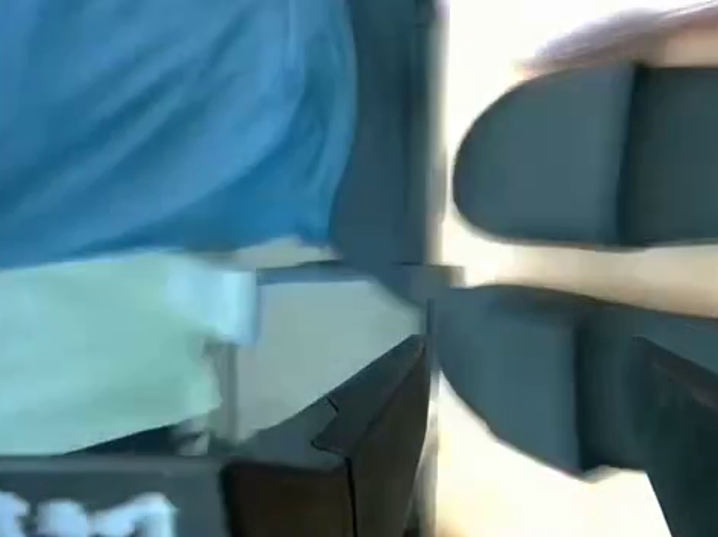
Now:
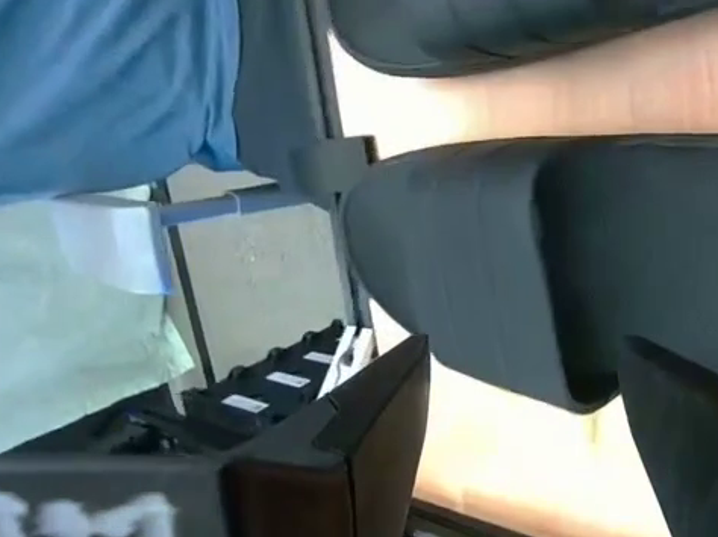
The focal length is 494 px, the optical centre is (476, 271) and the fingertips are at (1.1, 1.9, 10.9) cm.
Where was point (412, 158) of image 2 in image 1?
[493, 290]
